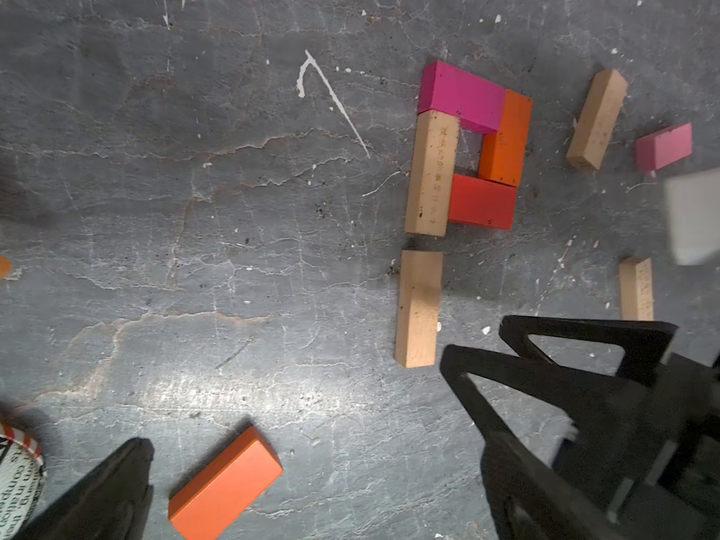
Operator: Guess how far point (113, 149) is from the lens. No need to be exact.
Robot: 0.16 meters.
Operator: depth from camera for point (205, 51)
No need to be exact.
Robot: 0.18 meters.
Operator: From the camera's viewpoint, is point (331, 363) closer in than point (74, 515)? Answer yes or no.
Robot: No.
